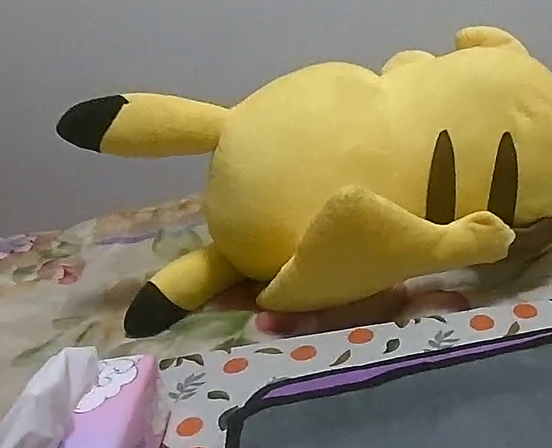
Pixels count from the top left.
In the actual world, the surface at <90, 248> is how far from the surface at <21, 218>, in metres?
~1.03 m
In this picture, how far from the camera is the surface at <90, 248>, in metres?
~0.84 m
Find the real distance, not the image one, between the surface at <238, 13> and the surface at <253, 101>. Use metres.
~1.05 m
